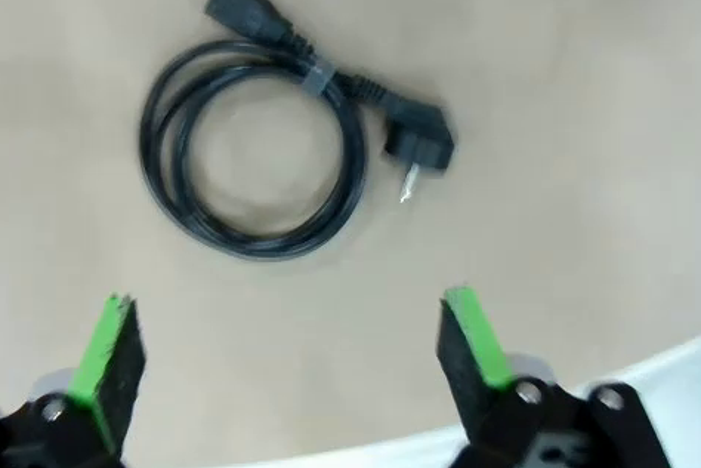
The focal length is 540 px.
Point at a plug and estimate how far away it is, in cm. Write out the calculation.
Location: (419, 141)
Edge pixels: (387, 154), (451, 134)
Size in the image = √((451 − 387)² + (154 − 134)²) = 67 px
Actual size ≈ 3.5 cm
Distance from the camera = focal length × actual size / size in the image = 540 × 3.5 / 67 = 28.2 cm
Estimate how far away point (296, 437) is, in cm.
35.2
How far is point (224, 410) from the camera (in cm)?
34.7
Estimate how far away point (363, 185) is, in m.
0.290
